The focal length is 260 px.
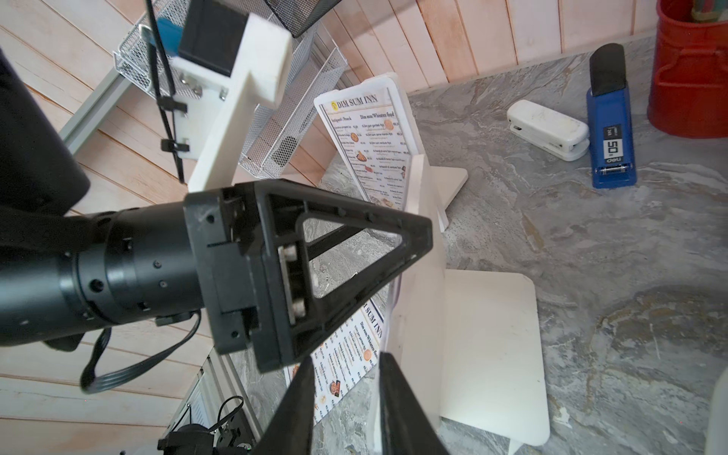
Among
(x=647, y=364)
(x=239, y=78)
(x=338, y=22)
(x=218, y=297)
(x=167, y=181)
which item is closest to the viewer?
(x=218, y=297)

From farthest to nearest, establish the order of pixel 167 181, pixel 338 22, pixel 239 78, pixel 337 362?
pixel 338 22
pixel 167 181
pixel 337 362
pixel 239 78

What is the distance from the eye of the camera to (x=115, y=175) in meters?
0.487

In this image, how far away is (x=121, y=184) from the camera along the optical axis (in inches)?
19.48

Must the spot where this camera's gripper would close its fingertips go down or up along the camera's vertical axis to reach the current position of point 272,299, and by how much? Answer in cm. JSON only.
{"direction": "up", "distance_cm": 2.6}

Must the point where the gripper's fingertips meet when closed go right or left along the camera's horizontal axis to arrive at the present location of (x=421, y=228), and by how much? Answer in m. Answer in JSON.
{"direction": "right", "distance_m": 0.032}

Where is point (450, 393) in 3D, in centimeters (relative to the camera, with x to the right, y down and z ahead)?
(11.3, 17.7, 28.4)

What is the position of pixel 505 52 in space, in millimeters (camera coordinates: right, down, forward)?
(287, -293, 465)

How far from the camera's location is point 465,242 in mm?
355

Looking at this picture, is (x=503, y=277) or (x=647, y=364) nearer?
(x=647, y=364)

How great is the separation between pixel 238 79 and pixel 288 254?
0.079 metres

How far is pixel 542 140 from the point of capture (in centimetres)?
32.8

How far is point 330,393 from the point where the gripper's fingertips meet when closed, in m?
0.342

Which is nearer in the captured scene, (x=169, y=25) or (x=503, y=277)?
(x=169, y=25)

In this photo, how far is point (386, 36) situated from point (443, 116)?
226 millimetres

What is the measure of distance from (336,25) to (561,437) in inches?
29.88

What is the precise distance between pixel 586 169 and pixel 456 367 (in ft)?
0.871

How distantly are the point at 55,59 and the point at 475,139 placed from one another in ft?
2.326

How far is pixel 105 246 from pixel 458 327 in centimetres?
32.8

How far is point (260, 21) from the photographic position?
11.5 centimetres

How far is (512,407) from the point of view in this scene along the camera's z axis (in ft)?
0.803

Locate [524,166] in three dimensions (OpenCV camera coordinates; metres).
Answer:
(0.243, -0.075, 0.350)

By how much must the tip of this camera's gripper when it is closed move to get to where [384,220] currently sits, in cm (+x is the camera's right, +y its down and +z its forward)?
(1.4, -5.2, 1.4)

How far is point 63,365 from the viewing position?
1.602 ft

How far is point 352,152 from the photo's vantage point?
40.5 cm

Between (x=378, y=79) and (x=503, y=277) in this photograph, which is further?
(x=503, y=277)

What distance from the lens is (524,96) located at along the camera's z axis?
0.401 meters
